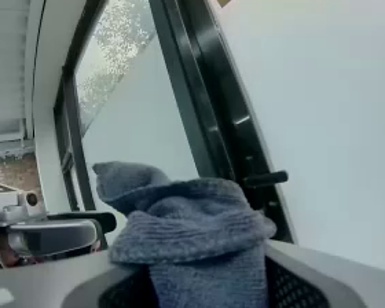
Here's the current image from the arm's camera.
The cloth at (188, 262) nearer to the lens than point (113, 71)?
yes
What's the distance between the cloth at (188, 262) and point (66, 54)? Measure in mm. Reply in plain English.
Taking depth into account, the cloth at (188, 262) and point (66, 54) are 2249 mm apart.
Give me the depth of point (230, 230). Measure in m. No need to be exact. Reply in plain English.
The camera sees point (230, 230) at a depth of 0.08 m.
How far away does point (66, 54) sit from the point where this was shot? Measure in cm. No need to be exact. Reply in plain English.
From the lens, point (66, 54) is about 171 cm away.
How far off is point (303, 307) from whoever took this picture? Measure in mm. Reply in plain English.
The distance between the lens and point (303, 307) is 65 mm.
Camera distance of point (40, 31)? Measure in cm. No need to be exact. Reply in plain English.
The range from the camera to point (40, 31) is 134 cm.
